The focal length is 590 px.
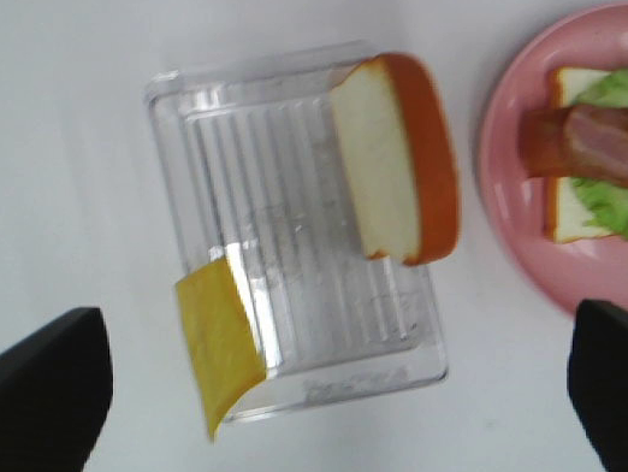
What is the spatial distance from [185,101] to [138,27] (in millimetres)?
54

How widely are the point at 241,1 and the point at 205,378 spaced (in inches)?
8.92

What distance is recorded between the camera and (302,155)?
37.1 centimetres

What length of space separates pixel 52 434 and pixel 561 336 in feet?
1.12

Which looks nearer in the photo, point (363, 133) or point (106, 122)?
point (363, 133)

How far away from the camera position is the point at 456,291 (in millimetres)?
377

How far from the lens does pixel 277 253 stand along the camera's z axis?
1.224 feet

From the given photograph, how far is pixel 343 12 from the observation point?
36.9 cm

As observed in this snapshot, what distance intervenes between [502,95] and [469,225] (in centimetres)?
8.3

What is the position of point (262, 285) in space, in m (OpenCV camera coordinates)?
(-0.032, 0.031, 0.374)

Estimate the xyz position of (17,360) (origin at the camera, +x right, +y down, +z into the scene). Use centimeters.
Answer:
(-4.6, 1.9, 9.7)

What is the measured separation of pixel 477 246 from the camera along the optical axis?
0.38m

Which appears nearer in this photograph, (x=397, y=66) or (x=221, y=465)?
(x=397, y=66)

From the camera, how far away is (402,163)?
242mm

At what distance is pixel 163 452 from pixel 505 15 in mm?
346

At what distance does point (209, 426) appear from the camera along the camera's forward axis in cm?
32.9

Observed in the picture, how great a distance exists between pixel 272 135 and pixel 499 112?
14.2 cm

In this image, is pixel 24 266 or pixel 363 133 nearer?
pixel 363 133

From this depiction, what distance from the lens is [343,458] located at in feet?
1.24

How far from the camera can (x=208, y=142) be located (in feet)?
1.21

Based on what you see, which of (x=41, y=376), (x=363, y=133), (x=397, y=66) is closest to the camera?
(x=41, y=376)

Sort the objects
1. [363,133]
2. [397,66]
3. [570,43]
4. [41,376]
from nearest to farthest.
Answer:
[41,376]
[397,66]
[363,133]
[570,43]

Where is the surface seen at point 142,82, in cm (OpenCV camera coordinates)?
(-10.6, -9.5, 36.8)
